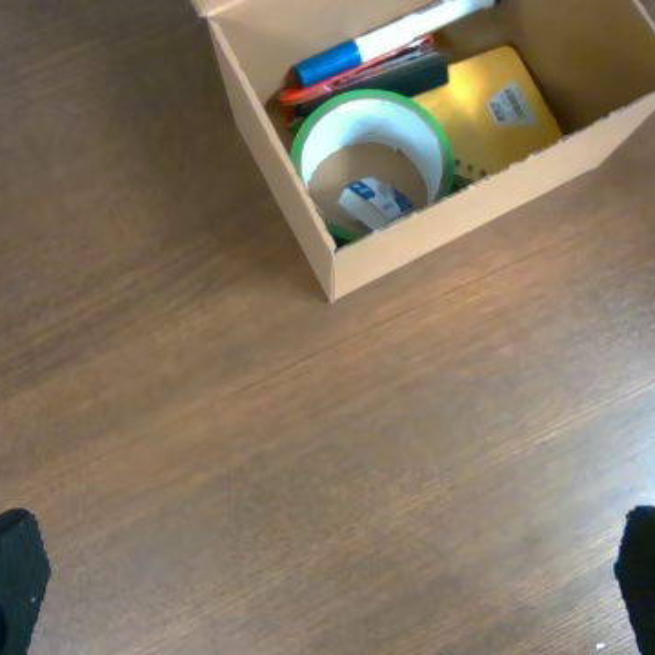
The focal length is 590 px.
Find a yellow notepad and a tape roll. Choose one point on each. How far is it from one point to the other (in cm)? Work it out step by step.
Yellow notepad: pixel (490, 110), depth ≈ 36.0 cm
Tape roll: pixel (364, 117), depth ≈ 34.5 cm
Difference across the image ≈ 7.8 cm
Depth difference = 36.0 − 34.5 = 1.5 cm
Total distance = √(difference across the image² + depth difference²) = √(7.8² + 1.5²) = 7.9 cm
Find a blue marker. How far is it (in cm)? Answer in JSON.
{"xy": [368, 46], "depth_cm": 34.8}
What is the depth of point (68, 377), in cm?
35.2
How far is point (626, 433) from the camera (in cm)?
35.1
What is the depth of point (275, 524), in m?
0.34
